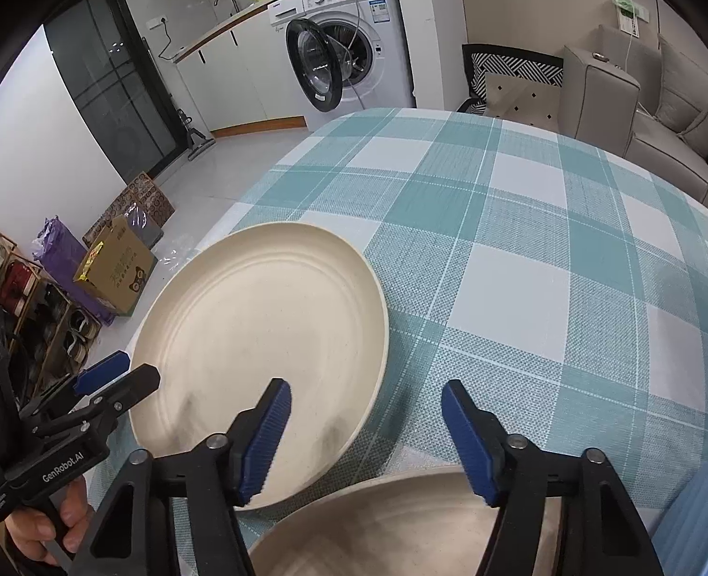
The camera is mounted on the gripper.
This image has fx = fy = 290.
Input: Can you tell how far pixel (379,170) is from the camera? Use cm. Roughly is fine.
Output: 27
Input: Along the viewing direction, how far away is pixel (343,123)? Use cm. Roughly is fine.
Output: 38
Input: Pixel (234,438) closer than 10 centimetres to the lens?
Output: yes
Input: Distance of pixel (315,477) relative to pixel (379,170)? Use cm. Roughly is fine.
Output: 27
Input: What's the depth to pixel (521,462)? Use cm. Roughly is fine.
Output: 6
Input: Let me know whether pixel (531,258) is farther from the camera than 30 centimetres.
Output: no
